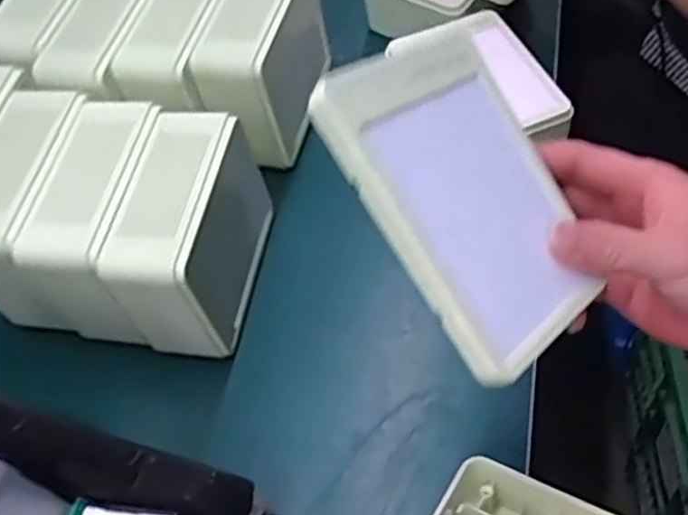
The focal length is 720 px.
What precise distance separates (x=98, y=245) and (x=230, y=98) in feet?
0.54

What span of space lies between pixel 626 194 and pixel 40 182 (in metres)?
0.36

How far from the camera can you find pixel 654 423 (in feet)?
3.05

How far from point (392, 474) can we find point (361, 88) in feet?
0.84

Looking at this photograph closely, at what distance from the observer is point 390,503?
43.5 centimetres

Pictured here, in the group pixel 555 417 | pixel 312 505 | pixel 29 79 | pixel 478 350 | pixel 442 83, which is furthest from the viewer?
pixel 555 417

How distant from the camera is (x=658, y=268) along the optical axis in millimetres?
311

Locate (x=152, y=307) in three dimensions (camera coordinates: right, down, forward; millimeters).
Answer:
(-116, 34, 468)

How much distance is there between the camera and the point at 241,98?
560 mm

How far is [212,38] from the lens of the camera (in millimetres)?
564

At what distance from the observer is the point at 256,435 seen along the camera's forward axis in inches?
19.40

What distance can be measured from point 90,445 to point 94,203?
0.16 m

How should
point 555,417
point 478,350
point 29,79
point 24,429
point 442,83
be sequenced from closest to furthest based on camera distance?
1. point 478,350
2. point 442,83
3. point 24,429
4. point 29,79
5. point 555,417

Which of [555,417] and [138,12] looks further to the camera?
[555,417]

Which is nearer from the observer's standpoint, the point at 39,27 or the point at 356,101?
the point at 356,101

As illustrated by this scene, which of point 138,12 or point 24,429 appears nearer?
point 24,429

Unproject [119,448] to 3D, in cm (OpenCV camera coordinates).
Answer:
(-11.6, 10.3, 39.0)

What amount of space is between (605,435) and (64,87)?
93.2cm

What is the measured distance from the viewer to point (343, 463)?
45.7 centimetres

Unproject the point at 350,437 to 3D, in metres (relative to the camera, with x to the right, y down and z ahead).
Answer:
(0.005, 0.120, 0.465)

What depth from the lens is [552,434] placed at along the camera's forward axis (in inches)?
45.15

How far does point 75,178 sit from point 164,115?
71mm

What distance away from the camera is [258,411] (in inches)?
19.84
